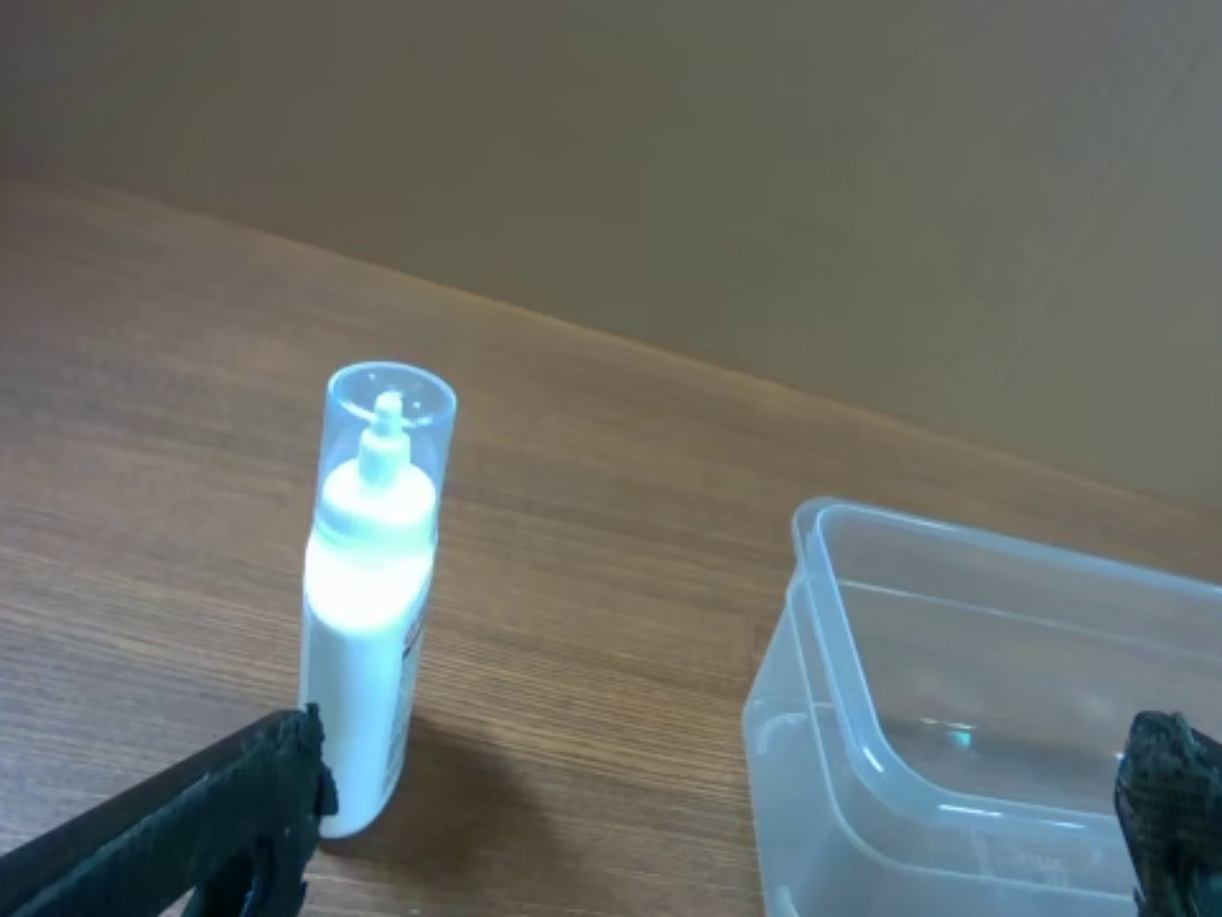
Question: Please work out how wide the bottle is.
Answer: About 2.8 cm.

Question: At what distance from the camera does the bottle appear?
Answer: About 19.8 cm.

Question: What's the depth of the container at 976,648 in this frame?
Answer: About 34.5 cm.

